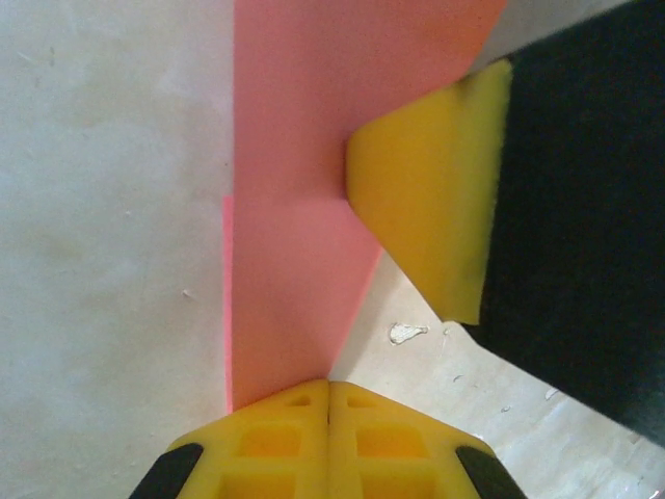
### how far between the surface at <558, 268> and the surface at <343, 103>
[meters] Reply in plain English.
It comes to 0.05 m.

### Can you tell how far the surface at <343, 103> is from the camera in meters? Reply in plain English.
Roughly 0.08 m from the viewpoint.

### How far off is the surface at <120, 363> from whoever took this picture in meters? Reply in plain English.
I'd say 0.07 m.

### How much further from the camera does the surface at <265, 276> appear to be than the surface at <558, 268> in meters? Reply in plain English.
Looks like 0.03 m.

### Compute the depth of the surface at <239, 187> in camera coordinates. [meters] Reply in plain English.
0.07 m or so.

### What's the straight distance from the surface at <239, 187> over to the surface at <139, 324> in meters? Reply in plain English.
Best guess: 0.03 m.

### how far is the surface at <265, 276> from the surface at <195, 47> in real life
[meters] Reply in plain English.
roughly 0.04 m

